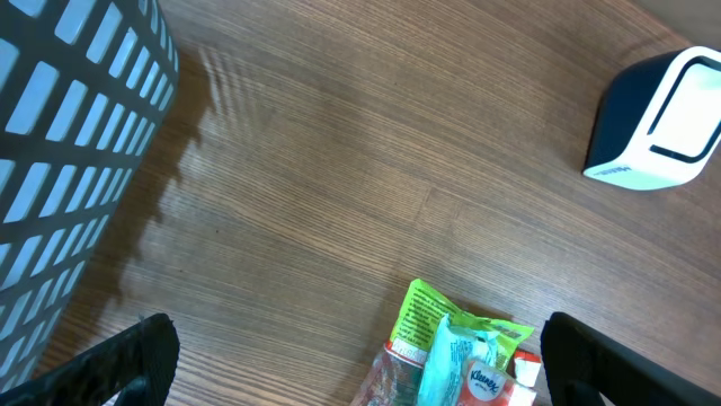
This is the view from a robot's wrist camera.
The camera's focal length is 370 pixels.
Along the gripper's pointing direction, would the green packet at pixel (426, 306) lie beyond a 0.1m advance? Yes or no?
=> yes
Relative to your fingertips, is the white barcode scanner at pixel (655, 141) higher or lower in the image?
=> higher
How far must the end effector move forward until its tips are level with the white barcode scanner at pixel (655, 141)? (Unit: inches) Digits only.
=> 9.9
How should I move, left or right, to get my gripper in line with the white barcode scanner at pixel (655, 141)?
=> right
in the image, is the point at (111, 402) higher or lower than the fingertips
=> lower
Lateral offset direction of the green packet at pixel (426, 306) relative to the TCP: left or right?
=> right
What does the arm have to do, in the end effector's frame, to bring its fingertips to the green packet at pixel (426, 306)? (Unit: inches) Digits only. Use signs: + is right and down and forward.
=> [2.4, 6.3, 7.5]
